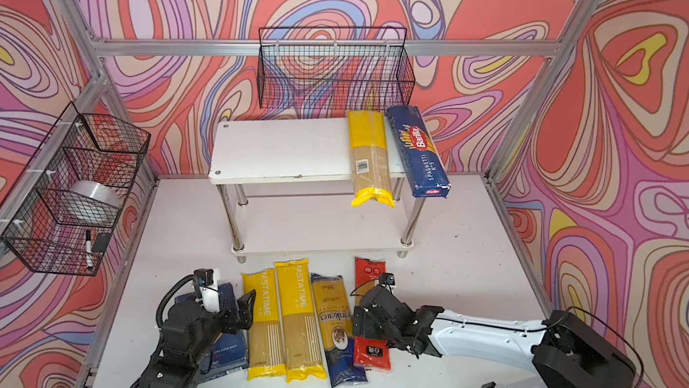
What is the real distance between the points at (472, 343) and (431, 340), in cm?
7.4
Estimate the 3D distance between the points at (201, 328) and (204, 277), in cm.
9.9
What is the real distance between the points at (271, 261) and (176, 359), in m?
0.43
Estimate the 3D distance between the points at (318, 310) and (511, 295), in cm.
52.6
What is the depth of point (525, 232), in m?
1.11
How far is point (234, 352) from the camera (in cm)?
78.8
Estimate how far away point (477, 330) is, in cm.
54.9
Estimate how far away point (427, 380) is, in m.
0.83
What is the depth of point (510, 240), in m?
1.08
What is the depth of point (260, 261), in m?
1.01
